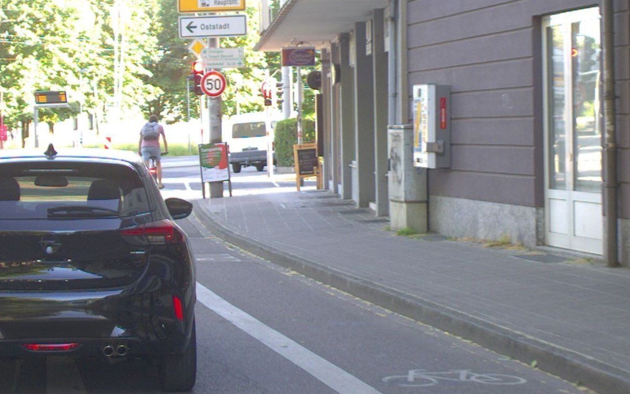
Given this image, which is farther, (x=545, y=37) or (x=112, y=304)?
(x=545, y=37)

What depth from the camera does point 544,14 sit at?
19.3 metres

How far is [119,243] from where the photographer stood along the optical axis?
9.89m

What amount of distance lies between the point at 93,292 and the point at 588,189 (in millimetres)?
9420

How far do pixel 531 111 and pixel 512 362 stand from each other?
7.65 meters

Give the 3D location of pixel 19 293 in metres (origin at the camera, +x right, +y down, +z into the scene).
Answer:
(-1.60, 0.52, 9.80)

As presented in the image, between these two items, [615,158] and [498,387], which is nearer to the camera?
[498,387]

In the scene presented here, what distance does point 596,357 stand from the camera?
11.5 meters

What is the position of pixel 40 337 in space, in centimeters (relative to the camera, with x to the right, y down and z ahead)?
(-148, 75, 976)

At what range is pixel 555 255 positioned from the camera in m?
19.0

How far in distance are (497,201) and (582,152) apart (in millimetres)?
2754

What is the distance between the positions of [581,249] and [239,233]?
9551 mm

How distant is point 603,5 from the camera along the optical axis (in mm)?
17576

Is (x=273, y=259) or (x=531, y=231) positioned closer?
(x=531, y=231)

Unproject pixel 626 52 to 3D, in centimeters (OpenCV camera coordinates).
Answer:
(287, -132, 1675)

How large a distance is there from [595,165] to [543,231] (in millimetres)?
1348

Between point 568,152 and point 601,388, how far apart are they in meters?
8.37

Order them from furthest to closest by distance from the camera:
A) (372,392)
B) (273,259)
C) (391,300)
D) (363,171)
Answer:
(363,171)
(273,259)
(391,300)
(372,392)

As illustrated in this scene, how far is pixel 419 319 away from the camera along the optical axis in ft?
50.3

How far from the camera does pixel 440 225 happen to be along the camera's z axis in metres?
23.3

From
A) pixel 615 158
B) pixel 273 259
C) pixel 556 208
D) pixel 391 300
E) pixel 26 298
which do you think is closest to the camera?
pixel 26 298

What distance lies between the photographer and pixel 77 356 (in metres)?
9.79

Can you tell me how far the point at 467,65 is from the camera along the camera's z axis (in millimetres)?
22246
